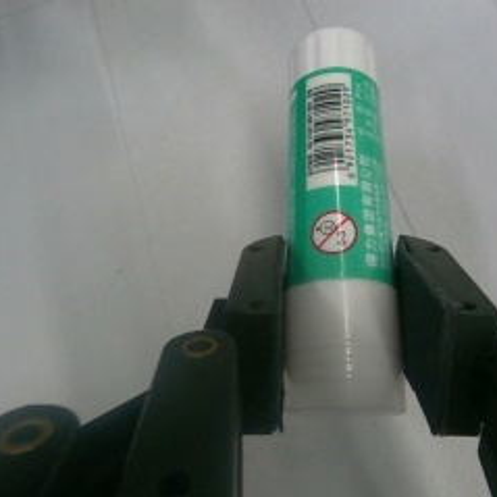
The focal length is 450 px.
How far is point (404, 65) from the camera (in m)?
0.184
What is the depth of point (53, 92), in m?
0.194
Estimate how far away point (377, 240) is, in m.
0.093
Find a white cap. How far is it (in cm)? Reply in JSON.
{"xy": [339, 44], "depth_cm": 11.6}
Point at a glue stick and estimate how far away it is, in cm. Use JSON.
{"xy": [342, 323], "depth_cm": 8.6}
